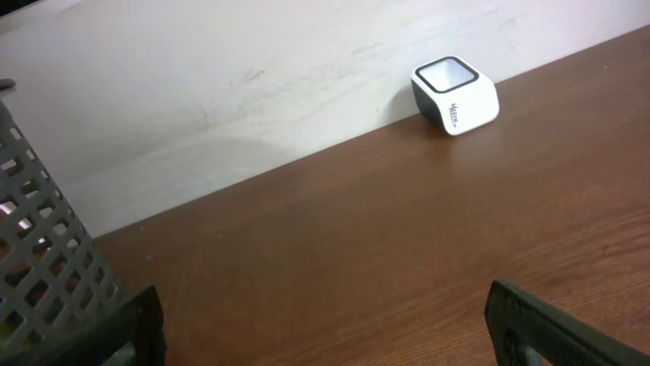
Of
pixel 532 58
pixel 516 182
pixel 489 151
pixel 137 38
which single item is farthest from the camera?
pixel 532 58

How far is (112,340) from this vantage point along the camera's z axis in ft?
0.24

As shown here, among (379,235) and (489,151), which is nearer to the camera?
(379,235)

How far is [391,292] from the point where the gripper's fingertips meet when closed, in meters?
0.22

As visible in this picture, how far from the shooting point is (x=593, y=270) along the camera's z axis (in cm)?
25.0

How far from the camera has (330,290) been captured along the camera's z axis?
32.6 centimetres

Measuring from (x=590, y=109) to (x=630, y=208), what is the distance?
0.683 ft

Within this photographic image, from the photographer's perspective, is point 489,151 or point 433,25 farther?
point 433,25

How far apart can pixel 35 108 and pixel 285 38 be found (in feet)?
1.45

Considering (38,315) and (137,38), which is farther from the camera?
(137,38)

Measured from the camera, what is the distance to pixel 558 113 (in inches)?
17.82

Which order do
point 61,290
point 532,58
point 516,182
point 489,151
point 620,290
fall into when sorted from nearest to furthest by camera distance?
1. point 620,290
2. point 61,290
3. point 516,182
4. point 489,151
5. point 532,58

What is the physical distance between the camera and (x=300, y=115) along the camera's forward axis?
1.991 ft

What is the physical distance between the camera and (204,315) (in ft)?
1.17

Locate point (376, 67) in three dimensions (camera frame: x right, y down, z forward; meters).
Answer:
(0.089, -0.204, 0.581)

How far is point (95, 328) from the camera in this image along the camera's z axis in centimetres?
7.0

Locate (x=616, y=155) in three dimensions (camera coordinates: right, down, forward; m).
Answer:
(0.308, -0.030, 0.345)

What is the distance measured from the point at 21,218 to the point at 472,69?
1.874 ft

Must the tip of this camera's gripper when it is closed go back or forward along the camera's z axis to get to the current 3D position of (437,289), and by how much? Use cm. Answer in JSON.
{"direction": "forward", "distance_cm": 18.9}

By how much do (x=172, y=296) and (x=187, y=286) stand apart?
2.0cm

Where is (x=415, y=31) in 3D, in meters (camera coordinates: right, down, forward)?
(0.153, -0.259, 0.559)

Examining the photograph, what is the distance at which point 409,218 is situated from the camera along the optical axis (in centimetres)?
37.6

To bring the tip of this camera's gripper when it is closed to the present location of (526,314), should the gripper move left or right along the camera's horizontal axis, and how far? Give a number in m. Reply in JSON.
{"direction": "right", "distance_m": 0.048}

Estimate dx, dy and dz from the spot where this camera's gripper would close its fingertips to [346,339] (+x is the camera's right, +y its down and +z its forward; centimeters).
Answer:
(1.8, 9.6, 17.9)

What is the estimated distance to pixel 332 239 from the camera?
391mm

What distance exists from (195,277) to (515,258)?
36.3 cm

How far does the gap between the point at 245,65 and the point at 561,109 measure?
48.6 cm
